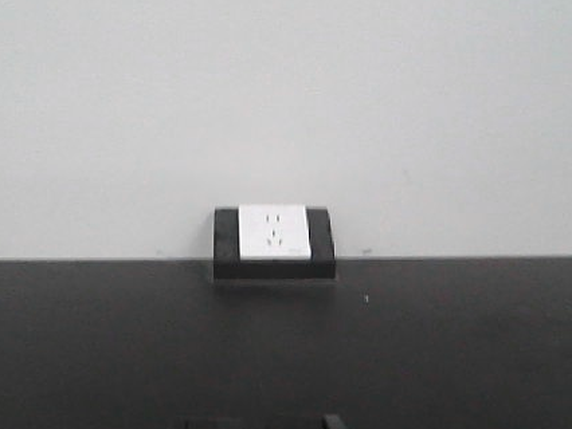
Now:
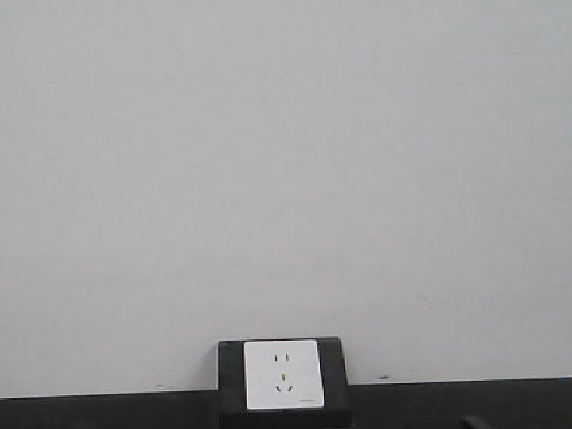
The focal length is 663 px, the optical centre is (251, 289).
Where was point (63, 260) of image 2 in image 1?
[75, 121]
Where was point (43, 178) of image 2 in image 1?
[60, 39]
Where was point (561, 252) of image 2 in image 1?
[529, 129]
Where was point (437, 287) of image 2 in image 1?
[416, 161]
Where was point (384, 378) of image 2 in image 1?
[367, 252]
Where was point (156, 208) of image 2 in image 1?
[161, 72]
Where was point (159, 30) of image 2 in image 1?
out of view
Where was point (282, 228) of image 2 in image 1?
[276, 97]
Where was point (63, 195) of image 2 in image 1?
[77, 56]
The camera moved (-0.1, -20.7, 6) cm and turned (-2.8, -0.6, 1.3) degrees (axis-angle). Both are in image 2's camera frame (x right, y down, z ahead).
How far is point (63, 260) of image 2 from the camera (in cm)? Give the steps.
Same point in image 1: (75, 121)
Lens distortion: small
With the camera's turn undone = (75, 121) rotated by (2.8, 0.6, -1.3) degrees = (76, 91)
Disparity in y = 91 - 260 = -169 px
Pixels from centre = 91 - 289 = -198 px
Depth = (focal length · move down - pixels from centre · move ahead) / disparity = (663 · (-20.7) - (-198) · 6) / (-169) = (-13724.1 - (-1188)) / (-169) = -12536.1 / (-169) = 74.2 cm
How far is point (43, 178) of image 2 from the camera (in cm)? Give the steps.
Same point in image 1: (60, 39)
Lens distortion: small
With the camera's turn undone = (60, 39) rotated by (2.8, 0.6, -1.3) degrees = (58, 7)
Disparity in y = 7 - 178 = -171 px
Pixels from centre = 7 - 289 = -282 px
Depth = (focal length · move down - pixels from centre · move ahead) / disparity = (663 · (-20.7) - (-282) · 6) / (-171) = (-13724.1 - (-1692)) / (-171) = -12032.1 / (-171) = 70.4 cm
